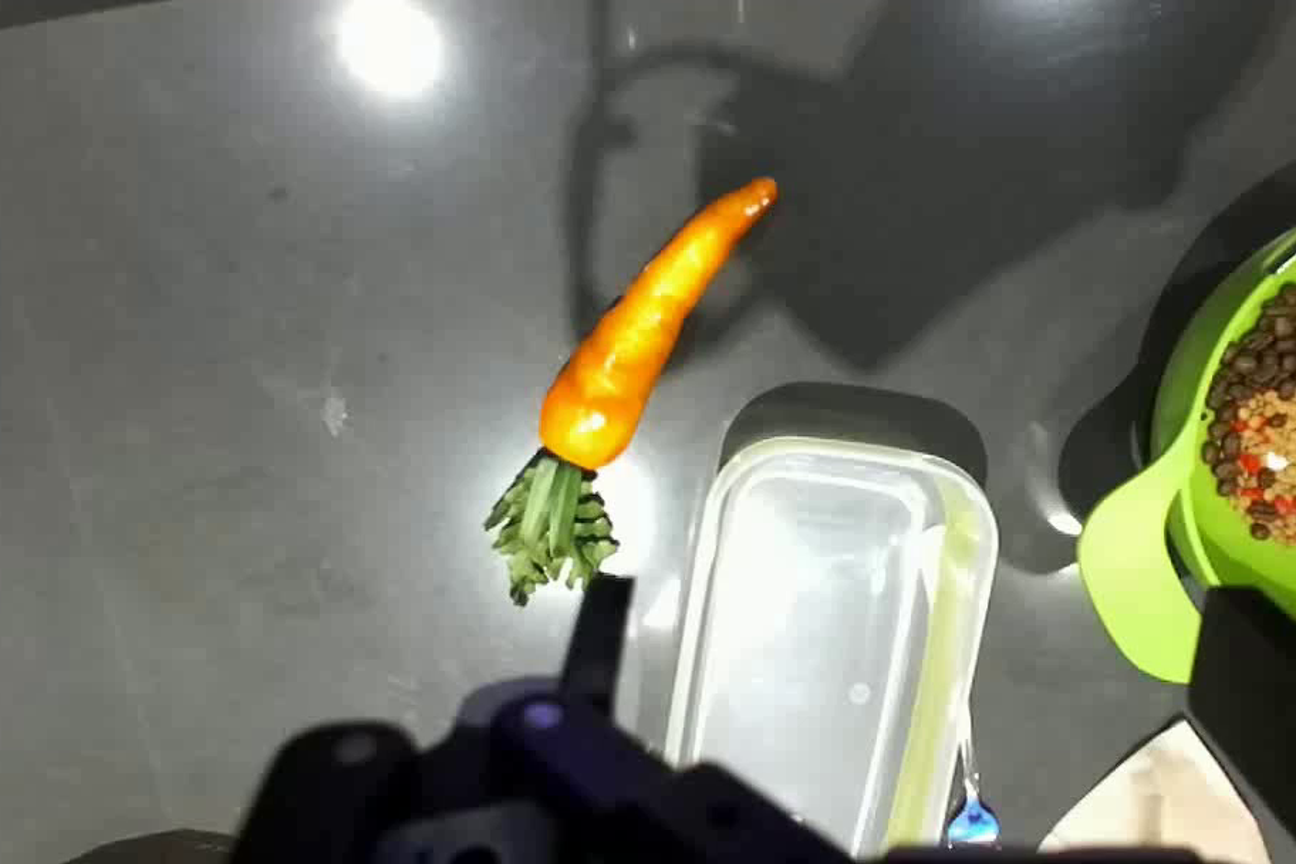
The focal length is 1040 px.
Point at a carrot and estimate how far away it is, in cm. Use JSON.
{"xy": [549, 516], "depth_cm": 44.4}
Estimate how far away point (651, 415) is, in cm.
45.5
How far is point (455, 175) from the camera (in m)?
0.431
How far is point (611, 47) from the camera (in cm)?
42.2
